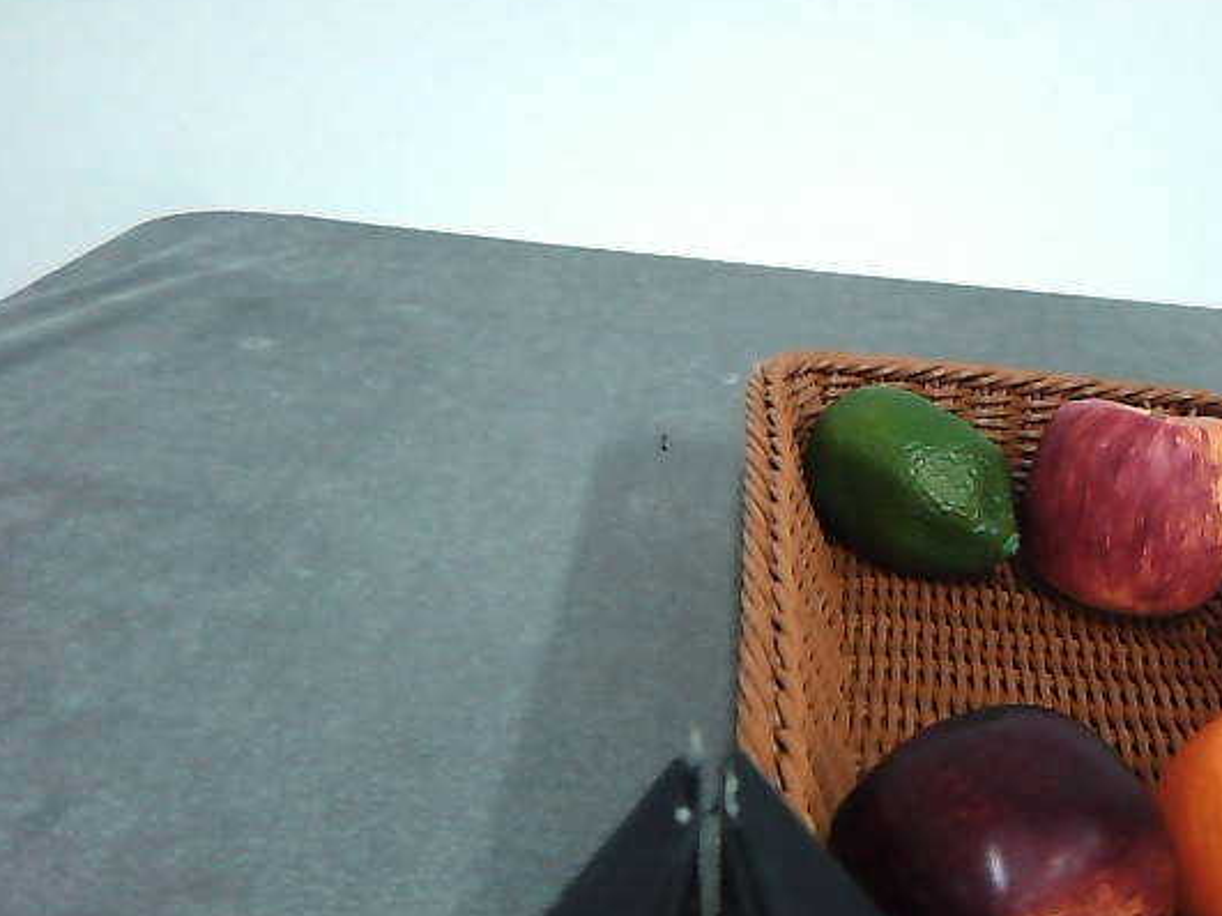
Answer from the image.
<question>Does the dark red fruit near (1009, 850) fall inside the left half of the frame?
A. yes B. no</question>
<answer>B.</answer>
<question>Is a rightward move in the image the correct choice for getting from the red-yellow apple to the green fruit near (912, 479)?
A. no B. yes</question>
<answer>A.</answer>
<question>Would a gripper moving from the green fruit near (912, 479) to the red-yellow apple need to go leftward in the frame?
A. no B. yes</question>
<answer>A.</answer>
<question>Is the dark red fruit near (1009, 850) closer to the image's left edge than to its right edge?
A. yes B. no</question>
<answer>B.</answer>
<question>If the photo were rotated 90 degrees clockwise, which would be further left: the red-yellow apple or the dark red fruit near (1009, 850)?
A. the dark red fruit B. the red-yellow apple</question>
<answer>A.</answer>
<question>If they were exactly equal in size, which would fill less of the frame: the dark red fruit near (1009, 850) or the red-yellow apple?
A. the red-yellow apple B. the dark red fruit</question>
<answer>A.</answer>
